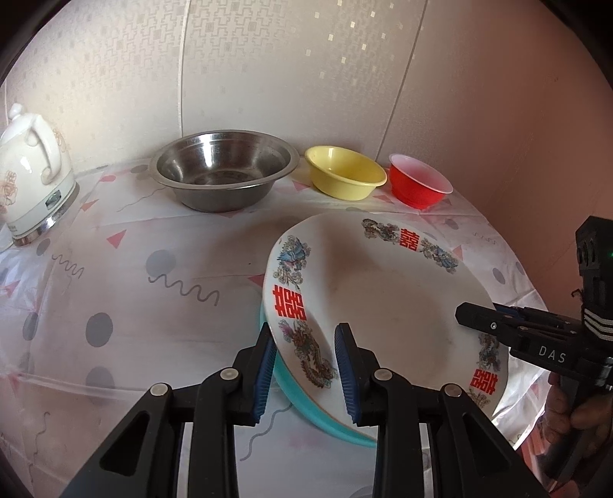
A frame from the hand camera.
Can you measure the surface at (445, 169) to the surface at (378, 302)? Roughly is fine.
around 56 centimeters
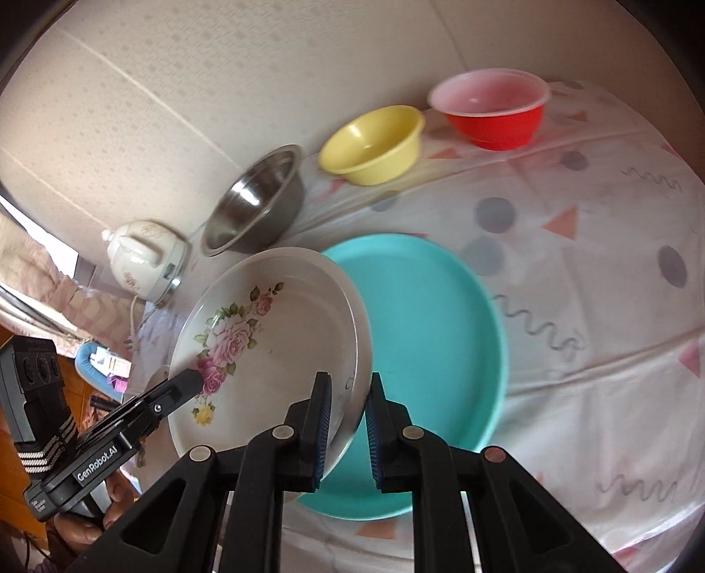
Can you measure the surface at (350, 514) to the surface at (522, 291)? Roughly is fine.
around 17 centimeters
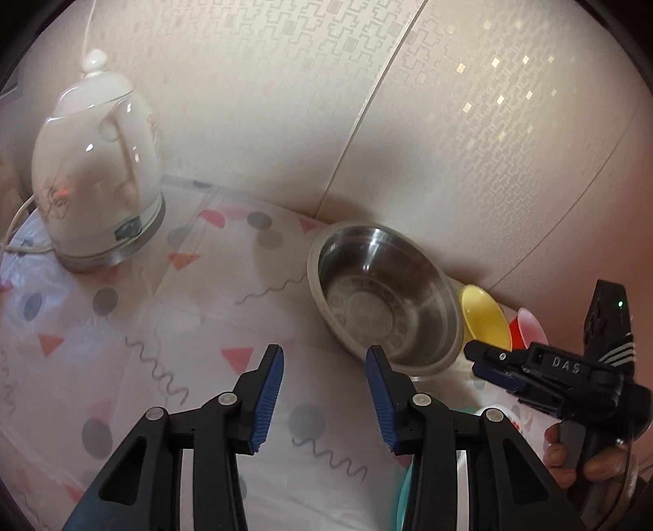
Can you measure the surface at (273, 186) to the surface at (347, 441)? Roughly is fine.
around 29 centimeters
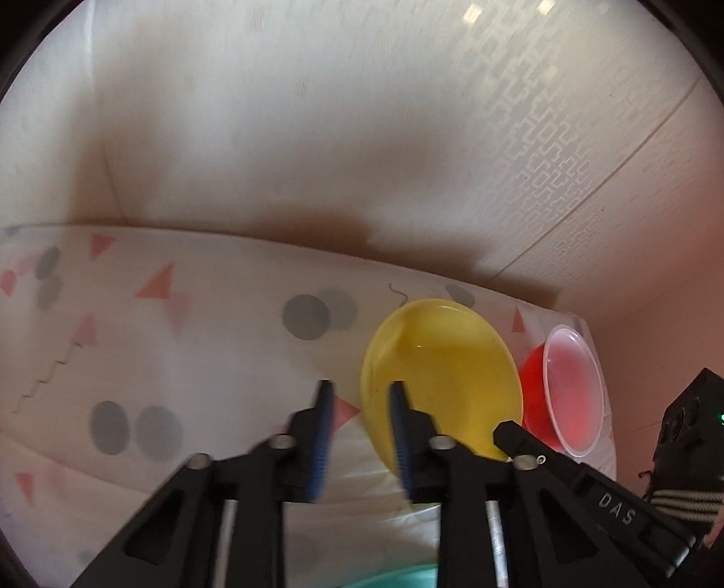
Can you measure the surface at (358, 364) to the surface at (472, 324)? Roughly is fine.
around 8 centimeters
